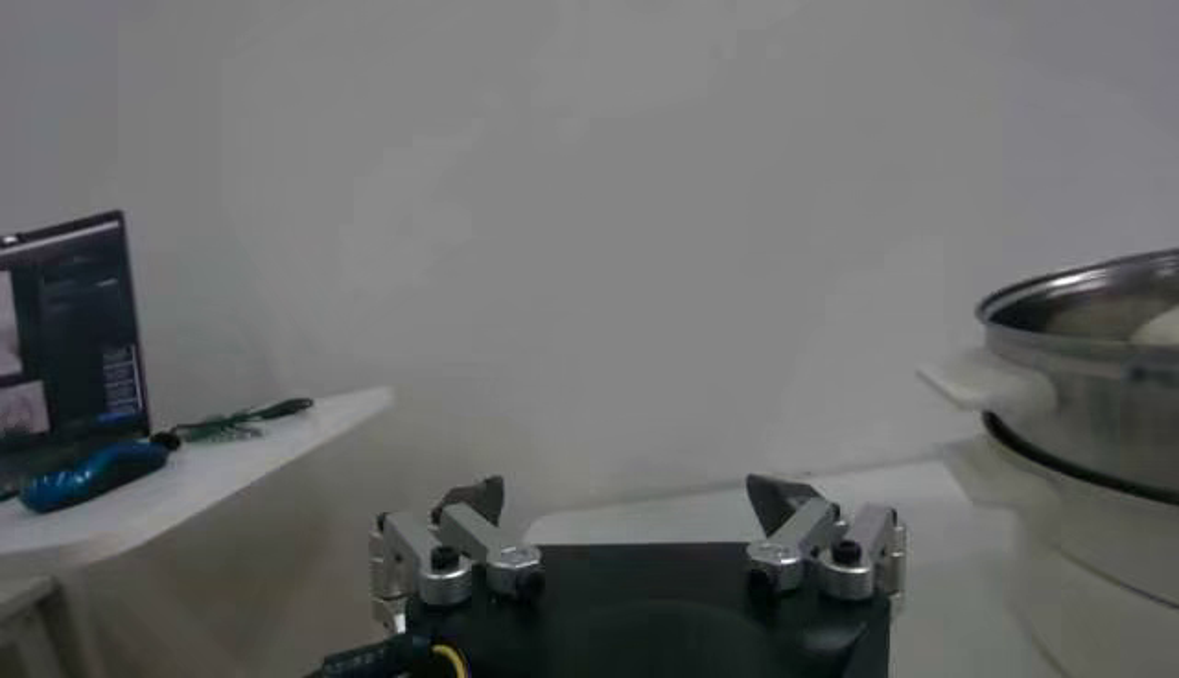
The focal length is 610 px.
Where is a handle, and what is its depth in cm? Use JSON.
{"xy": [977, 380], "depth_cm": 33.5}
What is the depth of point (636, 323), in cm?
70.8
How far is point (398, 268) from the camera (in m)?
0.745
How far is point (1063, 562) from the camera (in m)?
0.333
